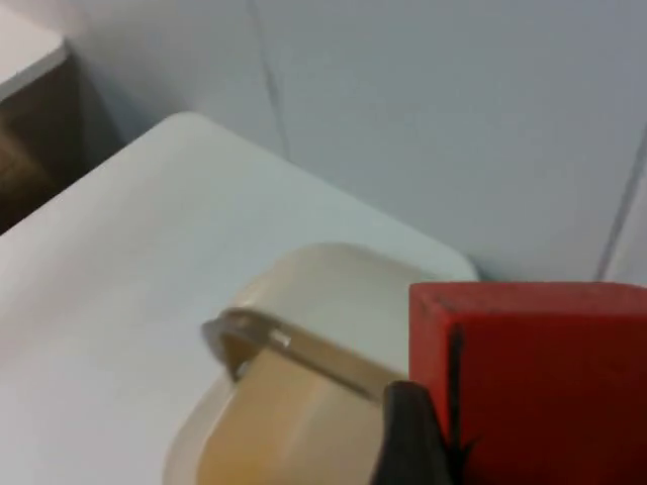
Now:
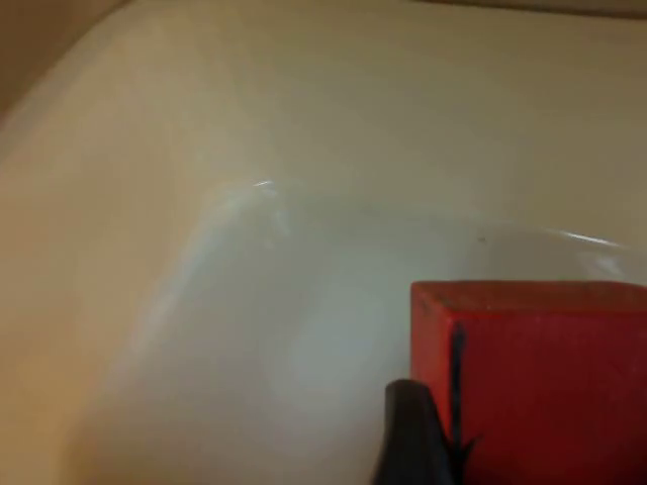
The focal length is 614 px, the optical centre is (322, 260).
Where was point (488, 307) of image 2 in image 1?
on the gripper
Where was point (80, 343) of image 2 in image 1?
[268, 441]
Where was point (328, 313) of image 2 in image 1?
hidden
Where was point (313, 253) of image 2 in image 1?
hidden
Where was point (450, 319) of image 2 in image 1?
on the gripper
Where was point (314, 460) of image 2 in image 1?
out of view
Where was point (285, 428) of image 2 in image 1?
out of view
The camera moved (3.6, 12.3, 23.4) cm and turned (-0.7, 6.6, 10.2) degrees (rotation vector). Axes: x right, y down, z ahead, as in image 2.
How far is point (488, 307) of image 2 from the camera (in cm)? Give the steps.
Match in image 1: it moves with the camera, so can't triangulate
Depth by eye ≈ 10.7 cm
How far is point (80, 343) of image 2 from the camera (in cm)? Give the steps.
Match in image 1: (268, 441)
Lens distortion: small
With the camera's turn undone = (268, 441) rotated by (0.7, -6.6, -10.2) degrees = (229, 448)
Shift in x = 229 - 80 = 149 px
Pixels from centre = 229 - 322 = -93 px
Depth = (focal length · move right - pixels from centre · move ahead) / shift = (614 · 3.6 - (-93) · 23.4) / 149 = (2210.4 - (-2176.2)) / 149 = 4386.6 / 149 = 29.4 cm
